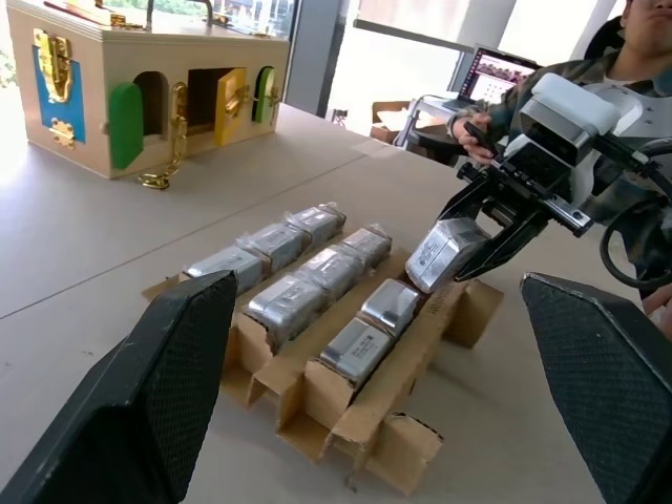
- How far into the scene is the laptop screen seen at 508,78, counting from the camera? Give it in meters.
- 1.405m
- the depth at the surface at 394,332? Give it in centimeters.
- 23.3cm
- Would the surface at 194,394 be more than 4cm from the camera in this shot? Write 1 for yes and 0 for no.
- 1
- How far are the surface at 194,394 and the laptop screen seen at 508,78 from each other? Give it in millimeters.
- 1599mm
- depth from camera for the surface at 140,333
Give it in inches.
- 2.7in
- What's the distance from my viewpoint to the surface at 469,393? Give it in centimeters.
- 26.9cm
